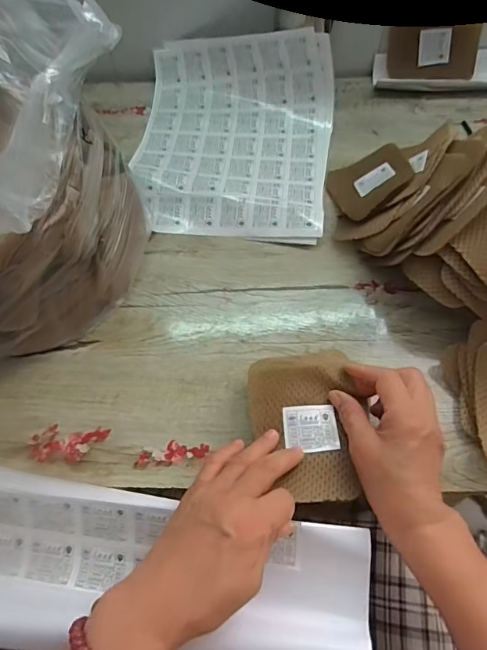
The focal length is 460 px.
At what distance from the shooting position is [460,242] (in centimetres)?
42.7

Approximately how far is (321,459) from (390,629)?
0.15m

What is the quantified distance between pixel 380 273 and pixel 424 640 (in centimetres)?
34.5

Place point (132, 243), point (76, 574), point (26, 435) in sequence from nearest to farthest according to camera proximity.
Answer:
point (76, 574) < point (26, 435) < point (132, 243)

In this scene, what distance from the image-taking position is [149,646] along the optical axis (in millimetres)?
267

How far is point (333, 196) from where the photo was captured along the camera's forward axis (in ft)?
1.89

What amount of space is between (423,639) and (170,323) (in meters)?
0.36

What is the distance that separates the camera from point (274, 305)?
0.51m

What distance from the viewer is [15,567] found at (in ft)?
1.26

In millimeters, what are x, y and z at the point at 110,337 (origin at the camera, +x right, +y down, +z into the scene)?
(-142, 14, 492)

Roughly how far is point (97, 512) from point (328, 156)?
513 mm

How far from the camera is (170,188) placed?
1.899ft

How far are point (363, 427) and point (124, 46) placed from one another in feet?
2.21

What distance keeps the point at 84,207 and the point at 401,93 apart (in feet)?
1.75

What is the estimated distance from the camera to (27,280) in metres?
0.39

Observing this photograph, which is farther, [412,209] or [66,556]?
[412,209]

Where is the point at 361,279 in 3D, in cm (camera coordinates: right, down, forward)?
(13.4, -5.1, 52.3)

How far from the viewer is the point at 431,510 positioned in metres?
0.33

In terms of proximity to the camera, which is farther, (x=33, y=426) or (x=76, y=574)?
(x=33, y=426)

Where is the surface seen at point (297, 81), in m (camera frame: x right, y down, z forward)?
(0.075, -0.339, 0.643)

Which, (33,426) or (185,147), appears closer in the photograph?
(33,426)

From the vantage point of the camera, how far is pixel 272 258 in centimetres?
54.0

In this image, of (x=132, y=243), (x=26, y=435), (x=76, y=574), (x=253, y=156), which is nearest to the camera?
(x=76, y=574)
